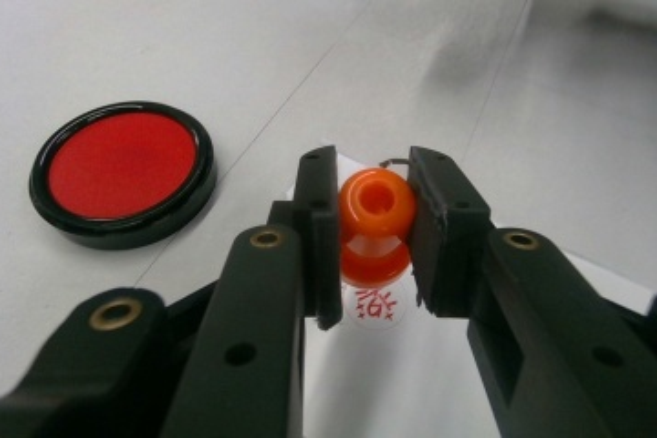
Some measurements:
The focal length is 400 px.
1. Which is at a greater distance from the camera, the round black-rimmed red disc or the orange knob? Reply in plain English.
Of the round black-rimmed red disc and the orange knob, the one with the larger depth is the round black-rimmed red disc.
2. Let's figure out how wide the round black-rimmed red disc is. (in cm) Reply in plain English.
The width across the round black-rimmed red disc works out to 6.7 centimetres.
